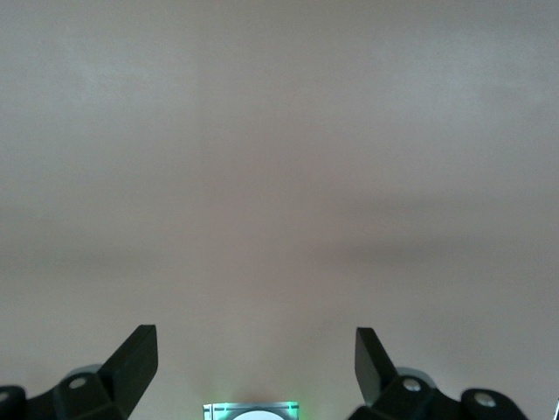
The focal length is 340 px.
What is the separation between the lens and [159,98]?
0.53 metres

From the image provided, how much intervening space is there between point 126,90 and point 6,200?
28.0cm

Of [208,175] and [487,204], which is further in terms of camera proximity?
[487,204]

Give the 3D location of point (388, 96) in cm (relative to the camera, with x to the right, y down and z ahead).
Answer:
(17.4, -18.7, 55.0)

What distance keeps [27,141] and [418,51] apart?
2.114 ft

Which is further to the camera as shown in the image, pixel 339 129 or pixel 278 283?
pixel 278 283

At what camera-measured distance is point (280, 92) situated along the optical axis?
540mm

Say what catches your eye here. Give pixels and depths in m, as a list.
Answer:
- table (256, 373): 0.674 m

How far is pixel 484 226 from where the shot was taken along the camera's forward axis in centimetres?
61.6

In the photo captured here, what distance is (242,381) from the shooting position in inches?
26.67

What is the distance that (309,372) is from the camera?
2.230 feet

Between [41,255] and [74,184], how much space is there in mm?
149

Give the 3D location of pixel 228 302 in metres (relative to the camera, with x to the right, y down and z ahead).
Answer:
(-0.100, 0.170, 0.631)

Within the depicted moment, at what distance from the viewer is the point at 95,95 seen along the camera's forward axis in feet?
1.73

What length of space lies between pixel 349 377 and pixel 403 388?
0.66 meters

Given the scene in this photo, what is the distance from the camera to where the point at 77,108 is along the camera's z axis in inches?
20.90

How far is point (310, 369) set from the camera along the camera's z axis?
2.224 ft

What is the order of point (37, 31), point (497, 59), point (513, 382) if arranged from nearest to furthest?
point (37, 31) < point (497, 59) < point (513, 382)
